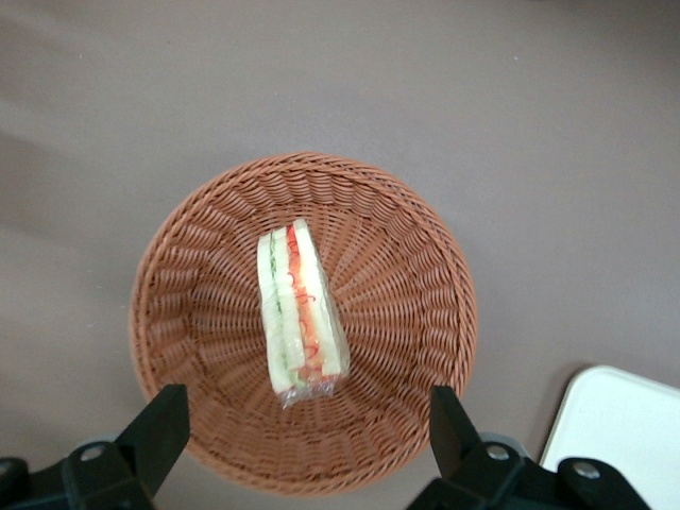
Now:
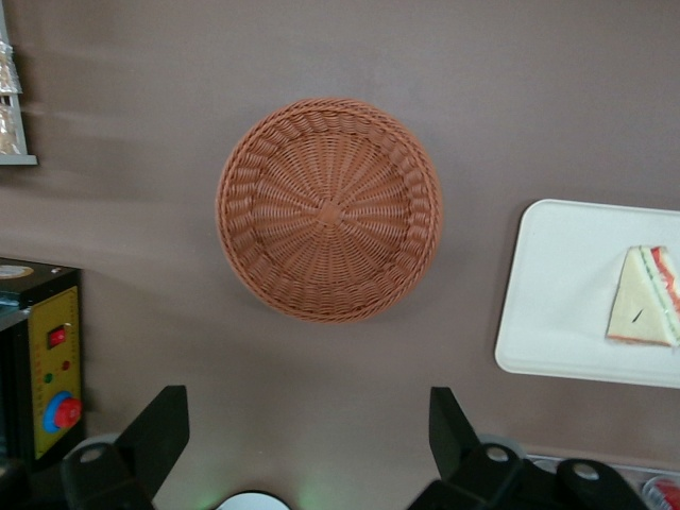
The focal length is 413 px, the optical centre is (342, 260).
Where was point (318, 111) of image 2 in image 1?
[328, 173]
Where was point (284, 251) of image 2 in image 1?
[225, 359]
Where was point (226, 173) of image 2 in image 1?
[168, 228]
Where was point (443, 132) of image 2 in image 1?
[486, 245]
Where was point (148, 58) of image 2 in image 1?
[109, 48]
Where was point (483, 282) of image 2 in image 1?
hidden
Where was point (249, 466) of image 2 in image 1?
out of view
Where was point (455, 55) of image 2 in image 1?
[519, 153]
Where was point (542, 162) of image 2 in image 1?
[606, 315]
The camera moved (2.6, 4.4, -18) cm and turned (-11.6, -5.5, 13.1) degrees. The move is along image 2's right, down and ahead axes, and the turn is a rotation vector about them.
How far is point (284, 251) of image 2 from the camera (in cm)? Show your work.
Match in image 1: (225, 359)
Lens distortion: small
With the camera's turn undone = (225, 359) rotated by (11.6, 5.5, -13.1) degrees = (284, 291)
Shift in y = 291 - 251 = 40 px
Pixels from centre = 291 - 260 = 31 px
Depth = (focal length * move down - pixels from centre * move ahead) / shift = (413 * 4.4 - 31 * (-18)) / 40 = (1817.2 - (-558)) / 40 = 2375.2 / 40 = 59.4 cm
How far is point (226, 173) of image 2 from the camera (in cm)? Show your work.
Match in image 1: (168, 228)
Lens distortion: small
With the camera's turn undone = (168, 228) rotated by (11.6, 5.5, -13.1) degrees = (197, 181)
Shift in x = 197 - 226 = -29 px
Pixels from centre = 197 - 342 = -145 px
Depth = (focal length * move right - pixels from centre * move ahead) / shift = (413 * 2.6 - (-145) * (-18)) / (-29) = (1073.8 - 2610) / (-29) = -1536.2 / (-29) = 53.0 cm
